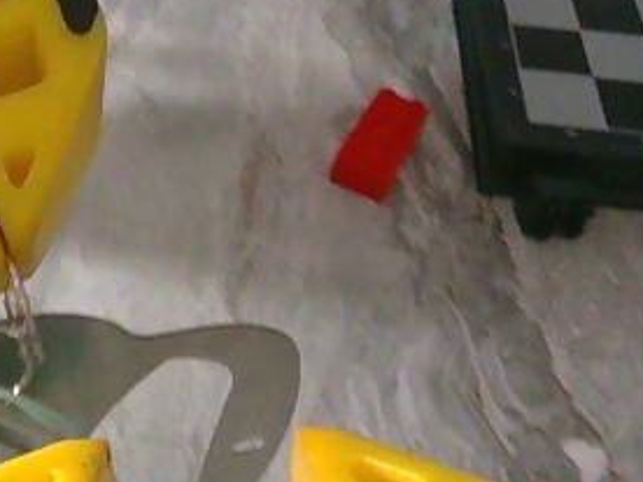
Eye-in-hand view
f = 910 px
Q1. How far does the chessboard at pixel 634,80 sit from the small red block at pixel 380,143? Use a full sentence.
A1. The actual distance between the small red block at pixel 380,143 and the chessboard at pixel 634,80 is close to 148 mm.

Q2. How far does the chessboard lie from the point of view of this shot? Tell me briefly.
A2. Measured from the camera, the chessboard is 498 mm away.

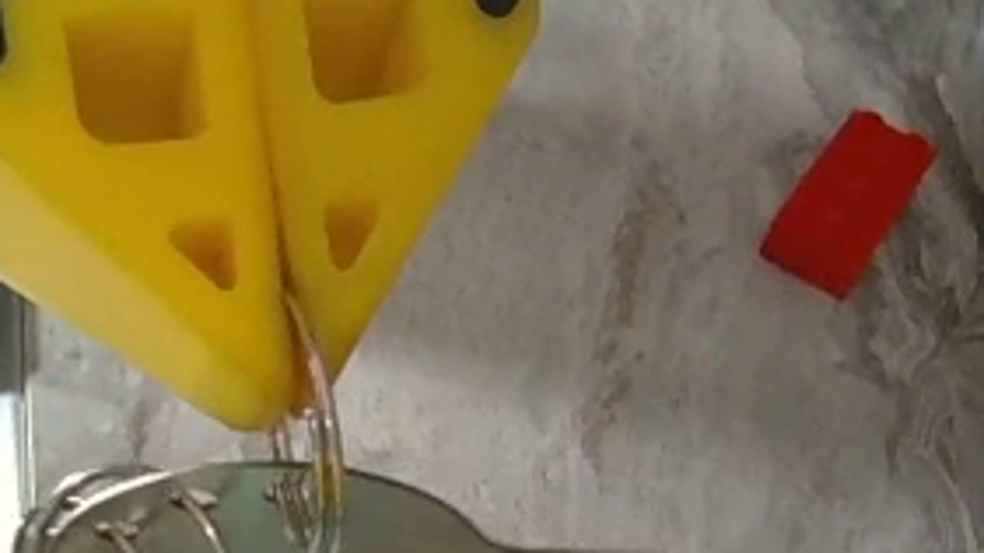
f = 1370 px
Q3. How far does the small red block lie from the point of view of this shot? Use a full sentence.
A3. Measured from the camera, the small red block is 440 mm away.

